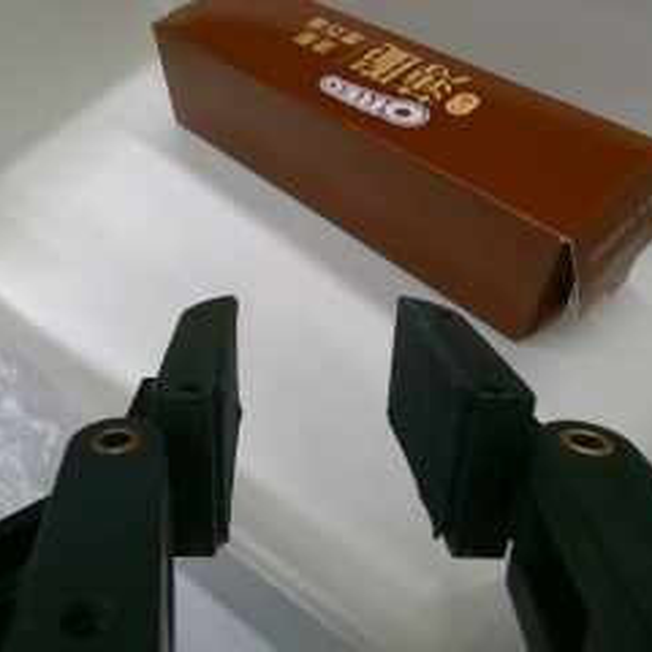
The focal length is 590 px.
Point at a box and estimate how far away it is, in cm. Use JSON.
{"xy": [425, 175], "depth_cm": 17.8}
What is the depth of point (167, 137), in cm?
27.2
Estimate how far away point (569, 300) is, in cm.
17.6
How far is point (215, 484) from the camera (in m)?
0.078
